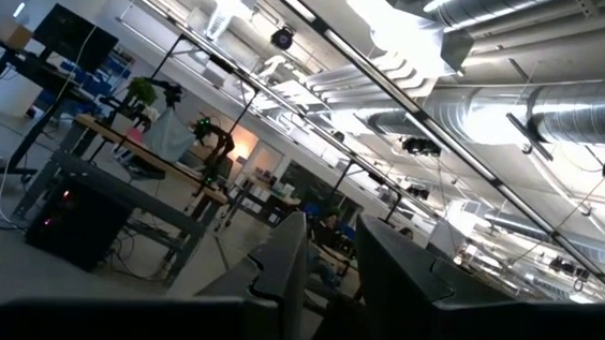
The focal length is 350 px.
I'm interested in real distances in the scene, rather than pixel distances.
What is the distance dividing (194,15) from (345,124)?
2.497m

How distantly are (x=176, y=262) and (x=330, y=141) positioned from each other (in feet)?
9.915

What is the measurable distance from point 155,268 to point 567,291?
15.828ft

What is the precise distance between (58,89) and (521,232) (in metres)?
5.043

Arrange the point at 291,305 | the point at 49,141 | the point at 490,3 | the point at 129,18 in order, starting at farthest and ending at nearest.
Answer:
the point at 129,18, the point at 49,141, the point at 490,3, the point at 291,305

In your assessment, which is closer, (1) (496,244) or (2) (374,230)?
(2) (374,230)

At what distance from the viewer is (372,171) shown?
4.860 m

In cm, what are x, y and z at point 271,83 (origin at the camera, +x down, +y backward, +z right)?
(-122.0, -489.0, -42.9)

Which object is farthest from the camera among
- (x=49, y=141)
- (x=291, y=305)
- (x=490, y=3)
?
(x=49, y=141)

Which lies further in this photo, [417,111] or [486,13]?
[417,111]

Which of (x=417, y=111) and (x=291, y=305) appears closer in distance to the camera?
(x=291, y=305)

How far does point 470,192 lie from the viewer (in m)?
4.745

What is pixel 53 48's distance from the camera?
203.1cm

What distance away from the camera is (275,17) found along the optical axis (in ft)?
13.401

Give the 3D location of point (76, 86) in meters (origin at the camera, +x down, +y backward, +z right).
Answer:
(-0.505, -2.089, -1.362)

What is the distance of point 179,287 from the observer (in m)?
2.392

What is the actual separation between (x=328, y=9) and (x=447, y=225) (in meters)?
3.275

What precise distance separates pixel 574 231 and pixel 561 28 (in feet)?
9.563

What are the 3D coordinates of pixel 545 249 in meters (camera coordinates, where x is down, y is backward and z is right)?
(1.038, -4.463, 3.174)

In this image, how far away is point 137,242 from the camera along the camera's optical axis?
8.674ft

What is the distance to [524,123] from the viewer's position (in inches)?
105.03

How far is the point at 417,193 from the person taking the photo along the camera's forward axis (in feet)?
15.942

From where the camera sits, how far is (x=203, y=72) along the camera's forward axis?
180.36 inches
